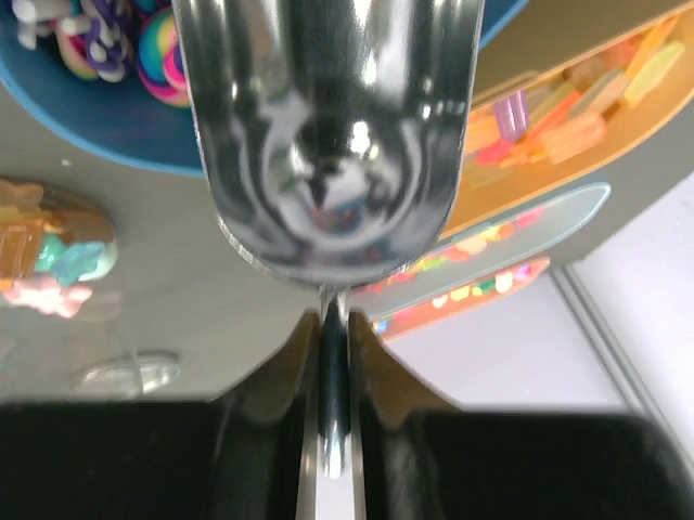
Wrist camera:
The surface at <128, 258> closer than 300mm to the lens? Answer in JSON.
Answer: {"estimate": true}
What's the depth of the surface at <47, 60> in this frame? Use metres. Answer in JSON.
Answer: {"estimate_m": 0.111}
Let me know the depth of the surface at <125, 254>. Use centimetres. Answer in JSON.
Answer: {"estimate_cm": 21.7}
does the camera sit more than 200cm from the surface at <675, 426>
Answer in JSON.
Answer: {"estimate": false}
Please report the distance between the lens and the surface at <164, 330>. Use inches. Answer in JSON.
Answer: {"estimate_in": 12.9}
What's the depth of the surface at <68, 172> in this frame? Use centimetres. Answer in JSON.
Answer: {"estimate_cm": 15.6}
